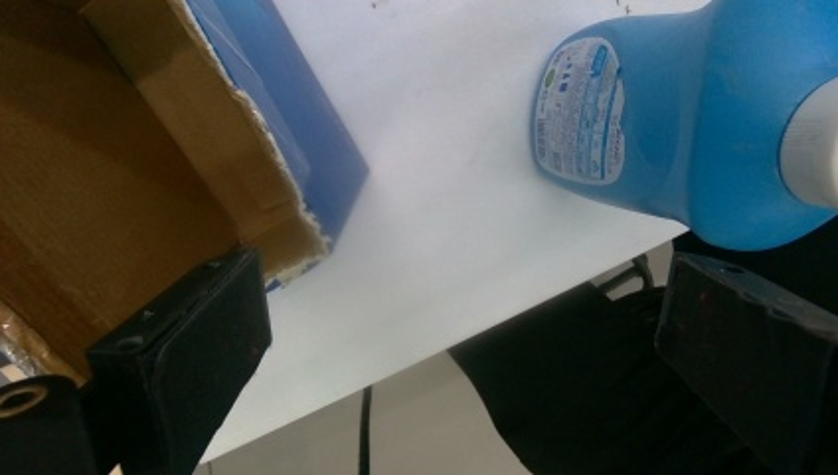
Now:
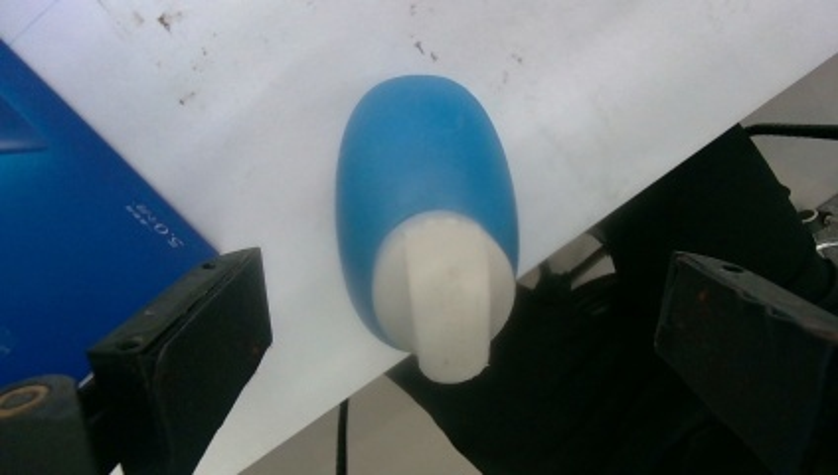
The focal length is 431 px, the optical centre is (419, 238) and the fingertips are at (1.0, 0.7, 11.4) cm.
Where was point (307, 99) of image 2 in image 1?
[496, 27]
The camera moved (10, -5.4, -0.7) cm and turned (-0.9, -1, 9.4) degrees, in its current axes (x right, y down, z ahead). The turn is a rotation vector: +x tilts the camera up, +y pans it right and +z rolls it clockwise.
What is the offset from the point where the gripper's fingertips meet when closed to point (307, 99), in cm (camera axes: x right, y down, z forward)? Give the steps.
In image 1: (496, 27)
Lens distortion: small
Corrected for the turn = (496, 27) rotated by (0.9, 1, -9.4) degrees = (468, 8)
Disparity in x = 468 - 307 = 161 px
Pixels from centre = 468 - 419 = 49 px
Depth = (focal length · move right - pixels from centre · move ahead) / disparity = (431 · 10 - 49 · (-0.7)) / 161 = (4310 - (-34.3)) / 161 = 4344.3 / 161 = 27.0 cm
Right of the camera = (x - centre x) · depth / focal length = (307 - 419) · 27.0 / 431 = -7.0 cm
Down from the camera = (y - centre y) · depth / focal length = (99 - 238) · 27.0 / 431 = -8.7 cm
From the fingertips = (right, down, depth) - fingertips = (-7.0, -8.7, 27.0) - (1.0, 0.7, 11.4) = (-8.0, -9.4, 15.6) cm
Between the fingers? no
